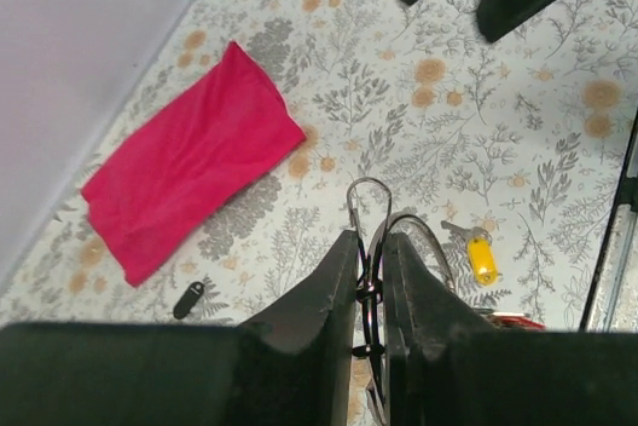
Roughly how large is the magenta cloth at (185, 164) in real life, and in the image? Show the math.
True span: about 29.6 cm
Opposite edges: (104, 238), (273, 85)
Span in pixels = sqrt((273 - 104)^2 + (238 - 85)^2) = 228 px
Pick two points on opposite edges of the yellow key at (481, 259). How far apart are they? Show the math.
True span: about 4.9 cm
Opposite edges: (475, 237), (488, 285)
Span in pixels = sqrt((488 - 475)^2 + (285 - 237)^2) = 50 px
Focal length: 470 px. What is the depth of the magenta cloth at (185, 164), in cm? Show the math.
Depth = focal length * true span / span in pixels = 470 * 29.6 / 228 = 61.0 cm
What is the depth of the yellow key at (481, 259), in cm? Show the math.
Depth = focal length * true span / span in pixels = 470 * 4.9 / 50 = 46.1 cm
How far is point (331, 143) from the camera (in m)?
0.592
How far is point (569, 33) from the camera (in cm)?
56.3
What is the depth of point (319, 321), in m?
0.076
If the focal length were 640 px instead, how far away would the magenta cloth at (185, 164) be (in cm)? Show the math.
Depth = focal length * true span / span in pixels = 640 * 29.6 / 228 = 83.1 cm
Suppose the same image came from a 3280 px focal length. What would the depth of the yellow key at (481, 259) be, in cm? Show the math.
Depth = focal length * true span / span in pixels = 3280 * 4.9 / 50 = 321.4 cm
